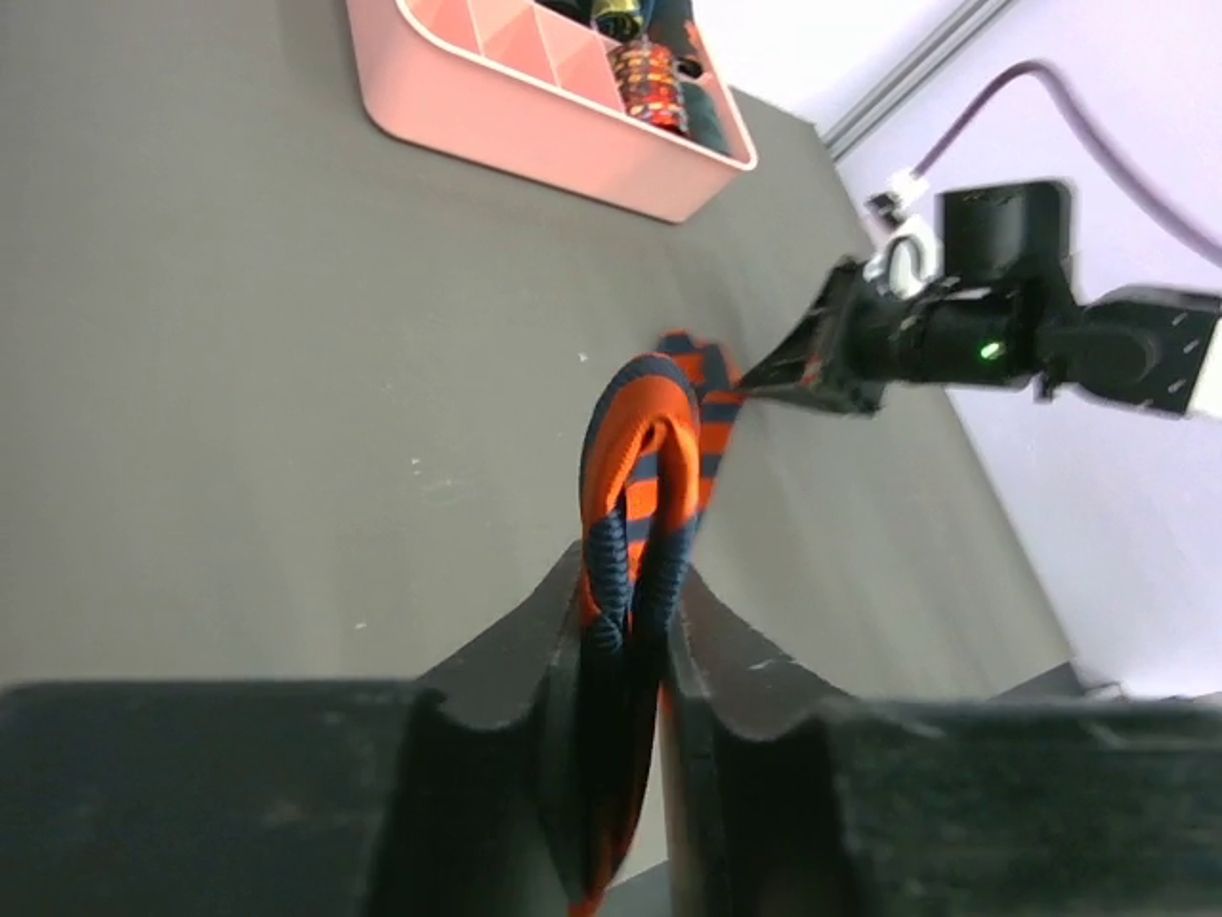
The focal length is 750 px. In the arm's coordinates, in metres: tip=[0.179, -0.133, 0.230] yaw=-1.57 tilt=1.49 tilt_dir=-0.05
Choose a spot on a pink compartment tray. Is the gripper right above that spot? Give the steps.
Pink compartment tray: at (499, 85)
Spot straight below the gripper: (313, 760)
Error right in the picture ≈ -0.002 m
Error up in the picture ≈ 0.383 m
Picture right, in the arm's axes = (cos(yaw), sin(yaw)) = (cos(-1.57), sin(-1.57)) = (0.001, -1.000)
Picture up, in the arm's axes = (-sin(yaw), cos(yaw)) = (1.000, 0.001)
Move = error right × picture right + error up × picture up = -0.002 × (0.001, -1.000) + 0.383 × (1.000, 0.001) = (0.383, 0.002) m
Target = tip + move = (0.179, -0.133) + (0.383, 0.002) = (0.562, -0.131) m
Distance to move = √(0.383² + 0.002²) = 0.383 m
Lined up (within 0.02 m)? 0.383 ≥ 0.02, so no
